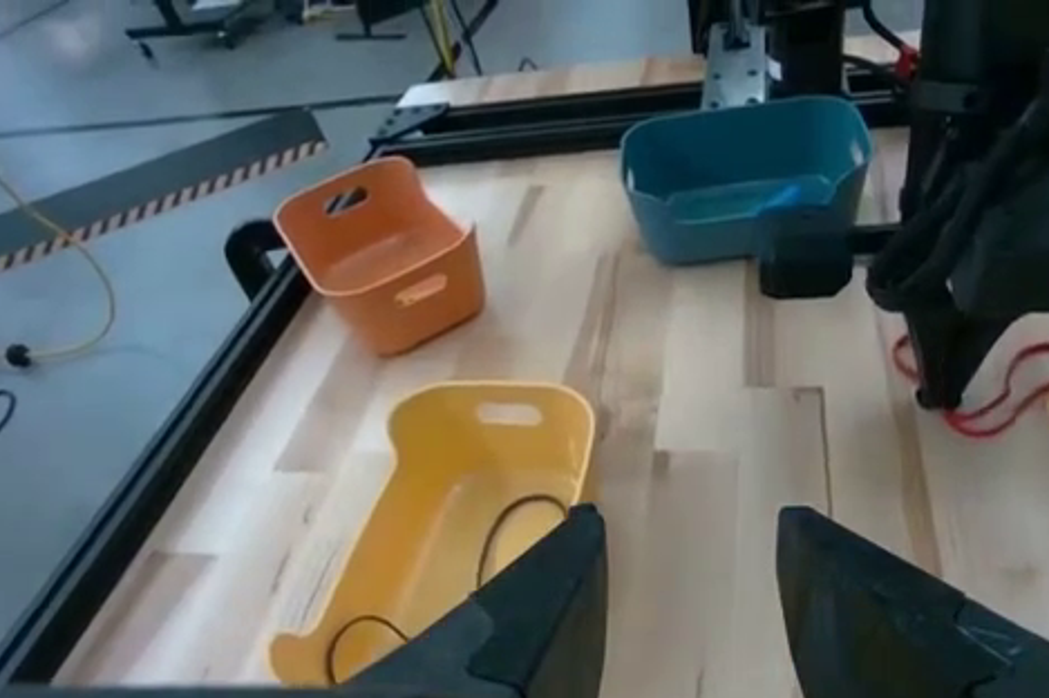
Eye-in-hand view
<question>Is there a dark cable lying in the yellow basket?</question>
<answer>Yes, there is.</answer>
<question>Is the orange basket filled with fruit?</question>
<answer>No, it looks empty.</answer>
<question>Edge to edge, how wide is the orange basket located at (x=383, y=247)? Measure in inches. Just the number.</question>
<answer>4.3</answer>
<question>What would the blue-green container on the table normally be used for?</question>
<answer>It is normally used for storing and carrying small items.</answer>
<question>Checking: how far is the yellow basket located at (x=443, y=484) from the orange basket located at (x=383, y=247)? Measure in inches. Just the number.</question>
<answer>10.0</answer>
